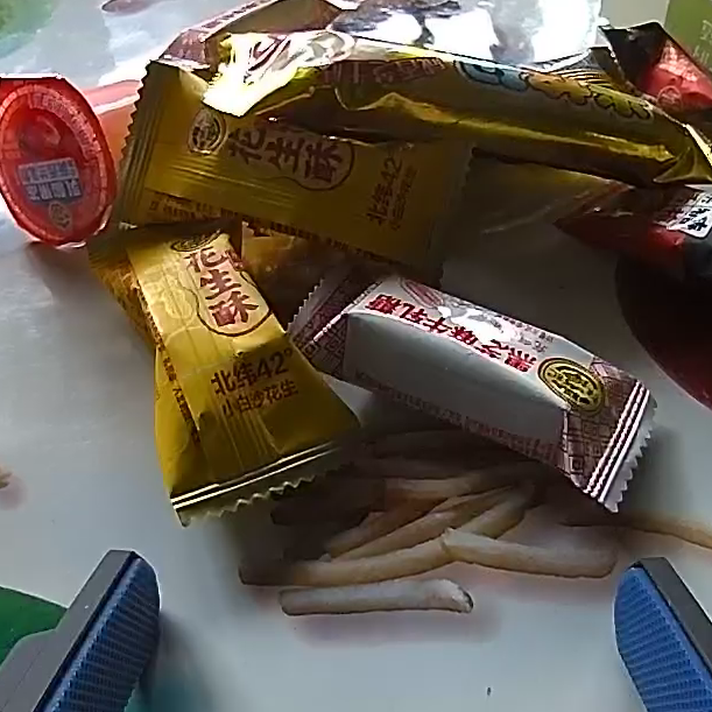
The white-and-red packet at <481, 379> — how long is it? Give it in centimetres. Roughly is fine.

close to 7cm

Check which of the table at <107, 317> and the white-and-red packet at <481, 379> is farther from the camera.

The table, it's more distant.

